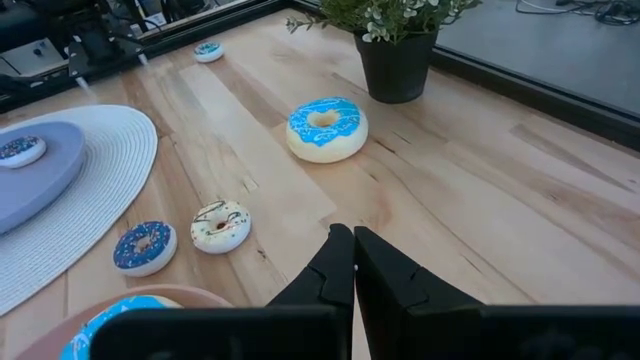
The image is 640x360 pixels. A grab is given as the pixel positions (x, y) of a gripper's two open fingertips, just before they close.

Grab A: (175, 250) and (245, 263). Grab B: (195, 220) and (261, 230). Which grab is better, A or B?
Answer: B

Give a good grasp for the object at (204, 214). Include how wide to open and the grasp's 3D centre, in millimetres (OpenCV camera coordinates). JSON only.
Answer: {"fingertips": [[184, 255], [260, 209]], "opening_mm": 70, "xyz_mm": [-80, 41, 268]}

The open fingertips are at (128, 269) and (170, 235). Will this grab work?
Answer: No

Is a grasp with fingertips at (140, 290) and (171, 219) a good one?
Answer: Yes

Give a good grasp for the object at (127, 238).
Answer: [[110, 283], [185, 223]]

